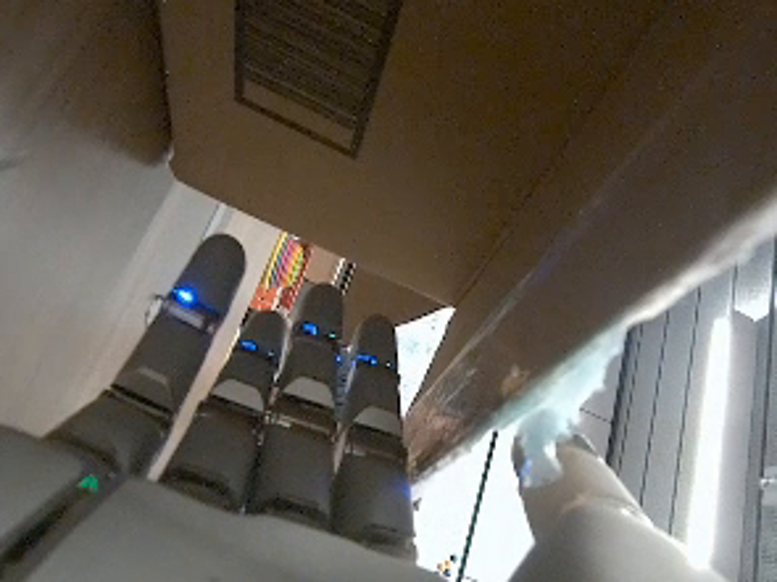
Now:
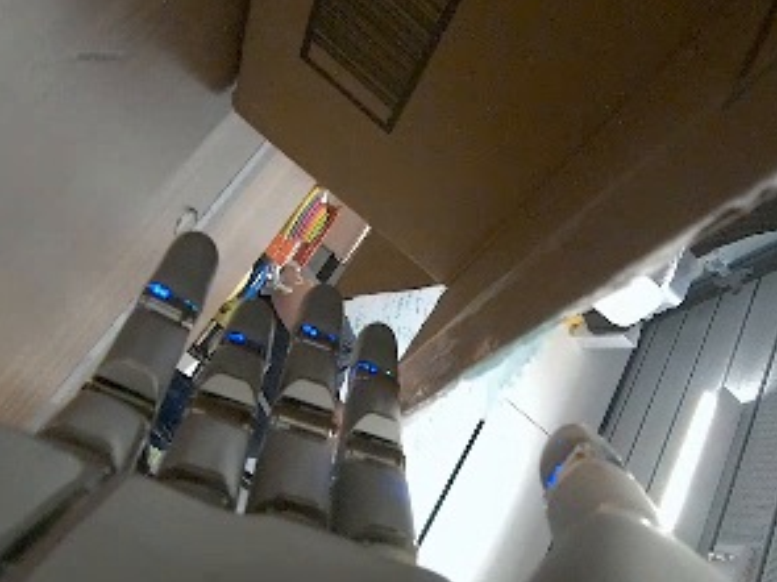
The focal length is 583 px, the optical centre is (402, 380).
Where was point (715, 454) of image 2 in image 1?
[741, 380]
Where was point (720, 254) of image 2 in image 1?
hidden
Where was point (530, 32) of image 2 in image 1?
out of view
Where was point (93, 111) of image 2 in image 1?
[9, 229]
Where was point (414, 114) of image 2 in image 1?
[380, 127]
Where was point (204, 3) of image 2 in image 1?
[111, 68]
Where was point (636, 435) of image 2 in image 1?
[657, 373]
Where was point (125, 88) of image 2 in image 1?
[41, 191]
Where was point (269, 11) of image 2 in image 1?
[190, 57]
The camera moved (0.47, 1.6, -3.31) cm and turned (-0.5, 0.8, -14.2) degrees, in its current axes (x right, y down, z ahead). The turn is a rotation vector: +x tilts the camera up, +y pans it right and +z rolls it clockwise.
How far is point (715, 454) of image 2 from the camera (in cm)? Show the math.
Match in image 1: (741, 380)
Lens distortion: small
Without the rotation = (741, 380) rotated by (0.5, -0.8, 14.2) degrees = (720, 456)
Disparity in x = 720 - 715 = 5 px, too small to triangulate
Depth by eye: about 215.2 cm
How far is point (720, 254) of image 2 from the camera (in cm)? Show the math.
Match in image 1: hidden, so can't triangulate
Depth by eye: about 267.4 cm
